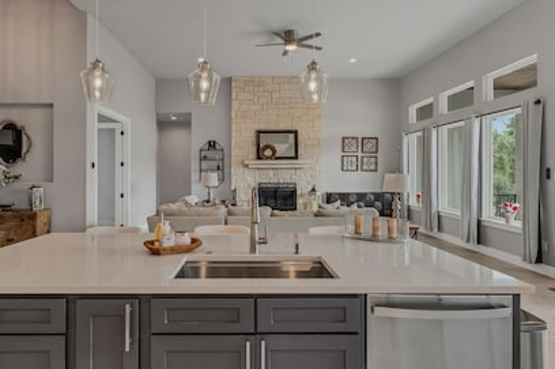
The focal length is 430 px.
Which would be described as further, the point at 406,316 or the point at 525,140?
the point at 525,140

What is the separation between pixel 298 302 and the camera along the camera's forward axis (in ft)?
5.40

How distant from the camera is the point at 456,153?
7.76m

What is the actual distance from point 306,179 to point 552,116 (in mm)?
4995

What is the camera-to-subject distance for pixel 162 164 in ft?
35.7

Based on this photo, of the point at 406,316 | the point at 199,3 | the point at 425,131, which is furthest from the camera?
the point at 425,131

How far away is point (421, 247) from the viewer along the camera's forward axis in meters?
2.56

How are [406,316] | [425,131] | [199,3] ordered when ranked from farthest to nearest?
[425,131] → [199,3] → [406,316]

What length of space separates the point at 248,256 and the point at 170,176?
9.06m

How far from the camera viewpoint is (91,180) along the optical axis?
5.38 m

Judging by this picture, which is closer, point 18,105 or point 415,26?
point 18,105

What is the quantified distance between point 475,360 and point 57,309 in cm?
158

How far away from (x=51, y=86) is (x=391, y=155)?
23.2 ft

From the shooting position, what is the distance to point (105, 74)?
2.60 meters

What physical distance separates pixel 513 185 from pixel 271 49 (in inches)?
165

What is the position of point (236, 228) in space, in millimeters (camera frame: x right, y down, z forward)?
(-316, 323, 3203)

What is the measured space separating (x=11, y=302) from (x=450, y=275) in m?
1.74

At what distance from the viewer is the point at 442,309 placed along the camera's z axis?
1657mm

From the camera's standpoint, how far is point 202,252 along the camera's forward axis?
2241 mm

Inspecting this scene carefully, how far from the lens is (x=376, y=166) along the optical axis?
974 cm

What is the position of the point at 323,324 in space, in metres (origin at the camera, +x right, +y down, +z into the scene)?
(0.17, 0.53, 1.66)

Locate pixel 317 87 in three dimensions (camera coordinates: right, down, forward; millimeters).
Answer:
(274, -676, 2999)

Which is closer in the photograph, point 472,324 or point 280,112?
point 472,324
